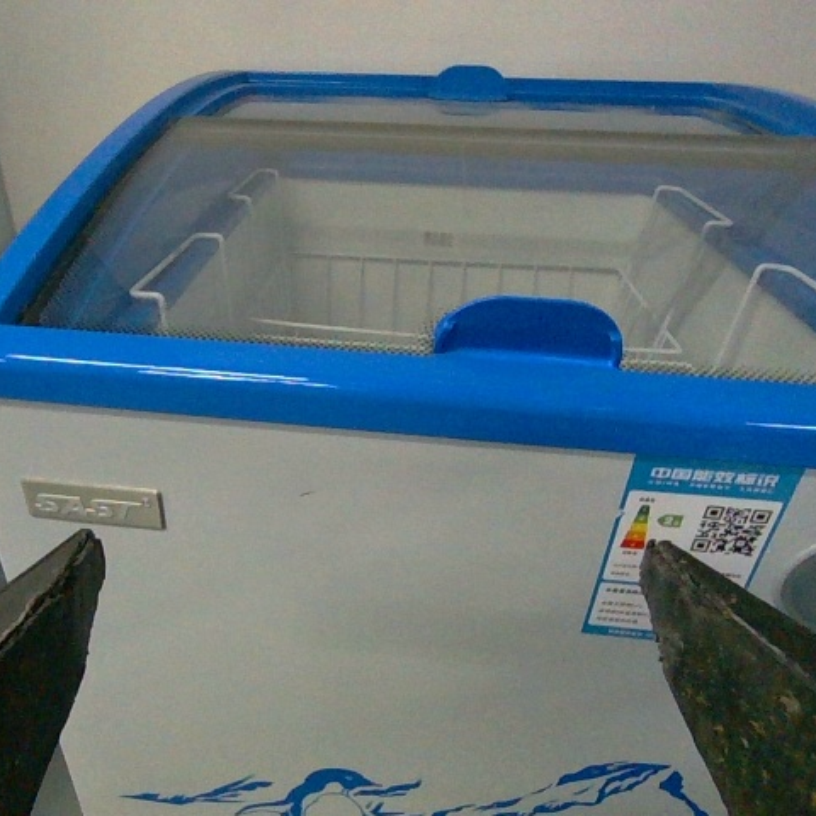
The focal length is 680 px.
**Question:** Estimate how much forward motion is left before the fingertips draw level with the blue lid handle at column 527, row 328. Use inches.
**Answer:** ~7.3 in

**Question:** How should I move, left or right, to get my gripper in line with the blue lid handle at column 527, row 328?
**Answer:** right

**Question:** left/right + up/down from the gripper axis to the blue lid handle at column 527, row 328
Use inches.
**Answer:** right: 3.2 in, then down: 1.6 in

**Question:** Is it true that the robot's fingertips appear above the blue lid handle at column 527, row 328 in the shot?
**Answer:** no

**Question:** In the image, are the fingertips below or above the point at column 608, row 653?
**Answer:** above

